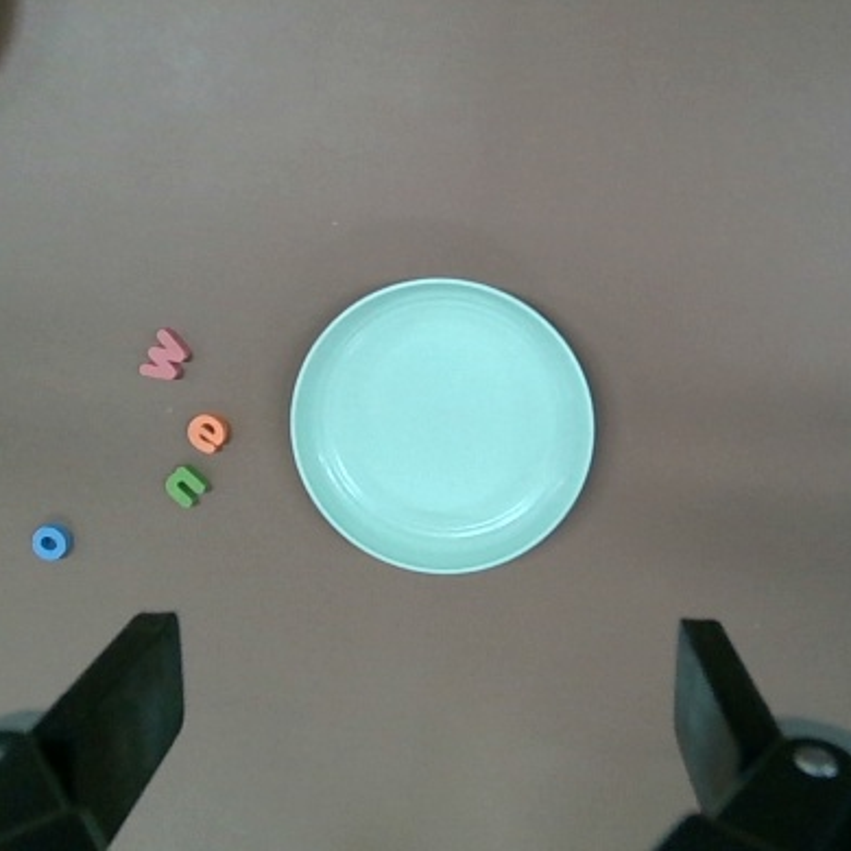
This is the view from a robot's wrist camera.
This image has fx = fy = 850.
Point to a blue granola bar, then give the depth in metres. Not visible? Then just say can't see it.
can't see it

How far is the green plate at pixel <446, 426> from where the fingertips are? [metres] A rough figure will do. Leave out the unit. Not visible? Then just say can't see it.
0.41

